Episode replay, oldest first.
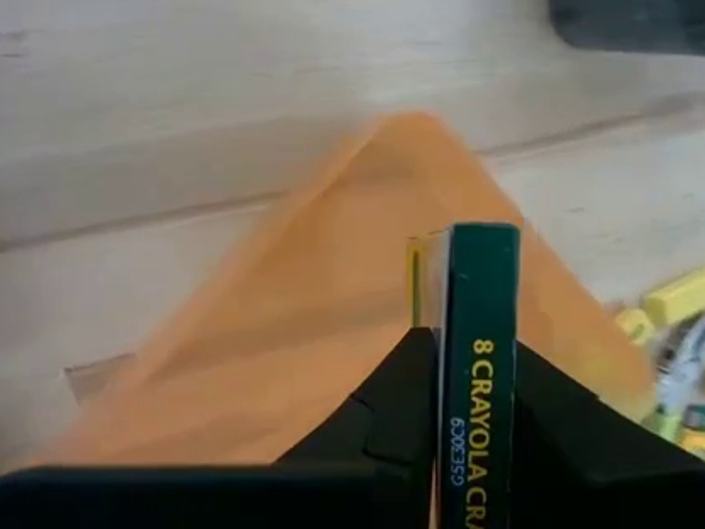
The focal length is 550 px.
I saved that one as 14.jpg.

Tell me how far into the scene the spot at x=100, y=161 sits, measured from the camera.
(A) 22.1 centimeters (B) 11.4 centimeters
A

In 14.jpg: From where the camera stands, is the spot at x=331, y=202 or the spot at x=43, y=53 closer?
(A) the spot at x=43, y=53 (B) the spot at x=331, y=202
A

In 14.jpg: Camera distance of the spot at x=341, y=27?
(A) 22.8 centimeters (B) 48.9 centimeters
A

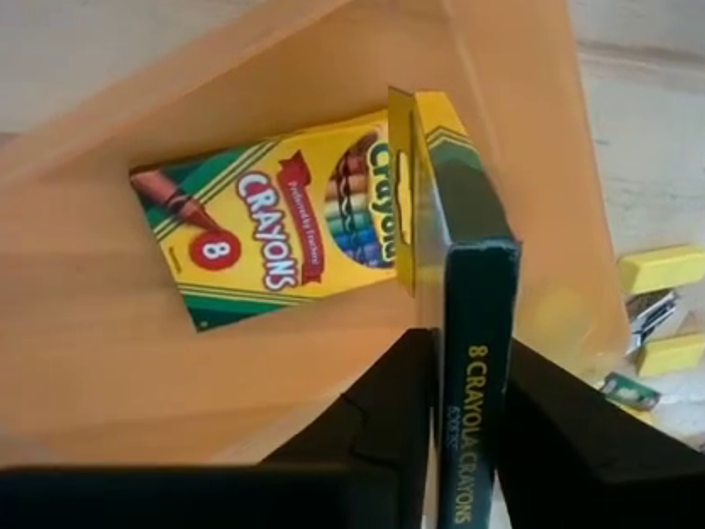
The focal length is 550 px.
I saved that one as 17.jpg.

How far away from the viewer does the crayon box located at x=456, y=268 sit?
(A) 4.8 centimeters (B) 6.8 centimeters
B

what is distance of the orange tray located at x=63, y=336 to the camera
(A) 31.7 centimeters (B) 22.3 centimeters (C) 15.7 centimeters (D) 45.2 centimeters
B

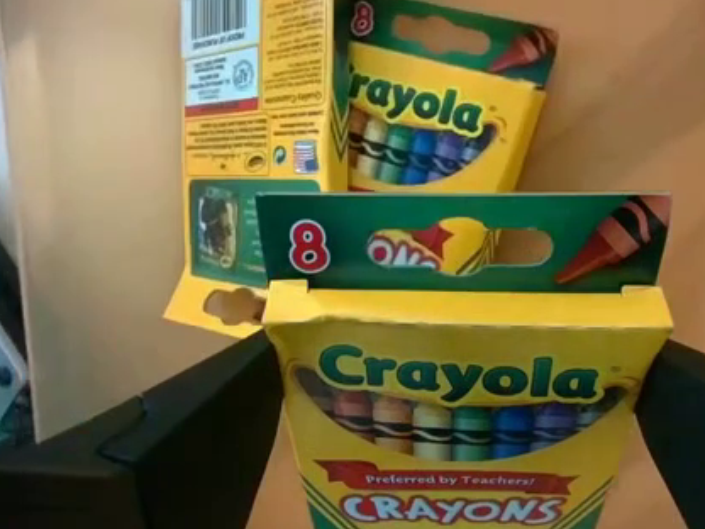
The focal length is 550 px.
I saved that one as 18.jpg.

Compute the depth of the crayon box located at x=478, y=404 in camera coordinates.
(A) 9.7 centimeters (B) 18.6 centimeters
A

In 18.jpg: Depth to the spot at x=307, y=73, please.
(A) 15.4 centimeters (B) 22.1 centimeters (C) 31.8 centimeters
A

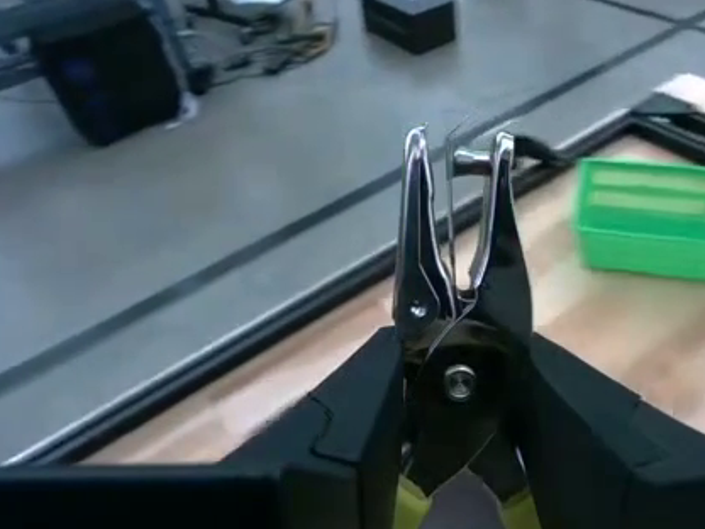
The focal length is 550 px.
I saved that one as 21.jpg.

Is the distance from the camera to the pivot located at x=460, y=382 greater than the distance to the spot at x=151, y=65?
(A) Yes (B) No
B

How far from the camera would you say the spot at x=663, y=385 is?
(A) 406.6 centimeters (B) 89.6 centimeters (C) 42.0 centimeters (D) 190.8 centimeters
C

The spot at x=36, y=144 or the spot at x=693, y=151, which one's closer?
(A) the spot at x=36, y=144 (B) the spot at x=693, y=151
B

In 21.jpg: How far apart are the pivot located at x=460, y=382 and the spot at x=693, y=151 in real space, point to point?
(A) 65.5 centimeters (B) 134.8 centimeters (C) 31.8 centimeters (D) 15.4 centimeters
A

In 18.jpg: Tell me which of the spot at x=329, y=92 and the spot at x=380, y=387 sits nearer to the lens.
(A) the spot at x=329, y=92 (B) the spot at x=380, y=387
B

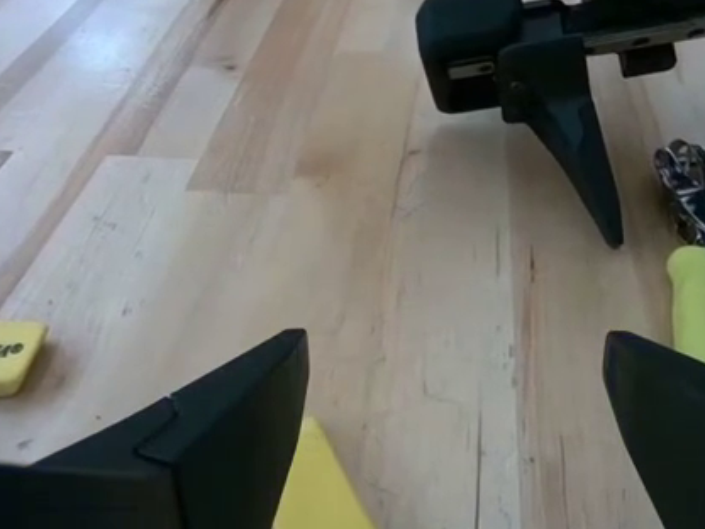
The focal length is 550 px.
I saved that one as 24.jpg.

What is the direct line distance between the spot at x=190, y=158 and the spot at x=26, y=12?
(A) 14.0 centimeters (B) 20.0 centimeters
B

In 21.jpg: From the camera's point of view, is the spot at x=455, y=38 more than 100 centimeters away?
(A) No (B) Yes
B

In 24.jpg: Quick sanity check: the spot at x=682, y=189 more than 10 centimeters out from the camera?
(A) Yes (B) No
A

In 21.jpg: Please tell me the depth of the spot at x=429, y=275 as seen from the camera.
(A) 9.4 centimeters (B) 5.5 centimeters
A

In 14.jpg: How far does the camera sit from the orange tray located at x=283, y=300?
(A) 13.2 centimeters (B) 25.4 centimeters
B

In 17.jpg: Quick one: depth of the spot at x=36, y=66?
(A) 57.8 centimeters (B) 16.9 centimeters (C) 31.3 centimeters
B

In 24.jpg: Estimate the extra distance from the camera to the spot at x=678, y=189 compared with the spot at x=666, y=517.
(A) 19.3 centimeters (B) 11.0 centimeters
B

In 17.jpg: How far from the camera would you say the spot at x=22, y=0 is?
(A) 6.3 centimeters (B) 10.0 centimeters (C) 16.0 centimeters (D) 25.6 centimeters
C

